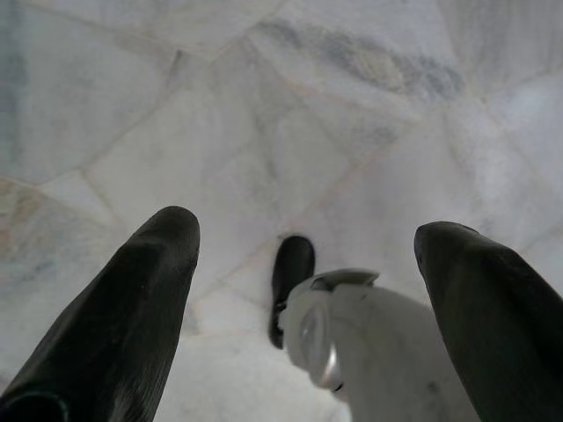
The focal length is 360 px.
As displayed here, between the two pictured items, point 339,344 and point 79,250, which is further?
point 79,250

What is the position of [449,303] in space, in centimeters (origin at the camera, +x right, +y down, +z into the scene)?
(3.9, 2.2, 8.4)

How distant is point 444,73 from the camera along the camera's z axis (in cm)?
63.9

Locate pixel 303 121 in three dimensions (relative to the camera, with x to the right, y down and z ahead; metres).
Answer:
(0.031, -0.158, 0.631)

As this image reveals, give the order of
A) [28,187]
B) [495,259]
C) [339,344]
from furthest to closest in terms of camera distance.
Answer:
[28,187], [339,344], [495,259]

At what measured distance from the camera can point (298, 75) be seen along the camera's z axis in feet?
2.072

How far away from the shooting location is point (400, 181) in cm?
63.6

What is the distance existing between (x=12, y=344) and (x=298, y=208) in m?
0.551

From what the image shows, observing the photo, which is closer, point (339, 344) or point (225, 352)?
point (339, 344)

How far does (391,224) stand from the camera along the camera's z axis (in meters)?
0.636

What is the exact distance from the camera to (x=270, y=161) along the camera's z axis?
63.0 cm

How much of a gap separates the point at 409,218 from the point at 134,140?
0.506 m

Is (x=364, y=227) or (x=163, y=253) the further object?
(x=364, y=227)

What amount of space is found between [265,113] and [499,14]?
46.2 centimetres

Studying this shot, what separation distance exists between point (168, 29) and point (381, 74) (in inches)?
15.18

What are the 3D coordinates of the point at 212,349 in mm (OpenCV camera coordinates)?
(-128, 242, 623)

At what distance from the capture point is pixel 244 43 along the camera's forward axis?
0.630m

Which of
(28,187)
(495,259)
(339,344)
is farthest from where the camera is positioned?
(28,187)

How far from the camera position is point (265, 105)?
630 mm

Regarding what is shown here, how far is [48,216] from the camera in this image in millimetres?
618

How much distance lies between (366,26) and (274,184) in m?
0.327

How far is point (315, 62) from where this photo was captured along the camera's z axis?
63.2 centimetres

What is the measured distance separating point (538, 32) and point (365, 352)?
0.742 metres
